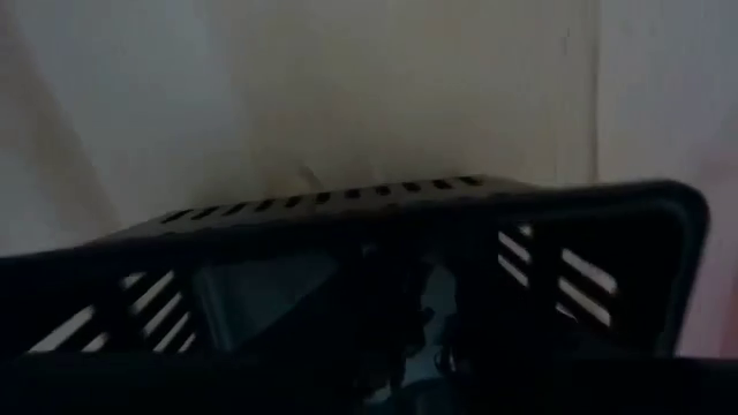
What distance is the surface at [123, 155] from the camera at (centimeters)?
9.6
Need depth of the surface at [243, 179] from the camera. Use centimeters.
10.0
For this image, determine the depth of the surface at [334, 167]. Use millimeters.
100
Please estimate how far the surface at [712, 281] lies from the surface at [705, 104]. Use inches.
2.4
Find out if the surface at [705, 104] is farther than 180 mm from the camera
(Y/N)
N.
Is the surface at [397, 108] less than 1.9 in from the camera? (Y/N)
N.
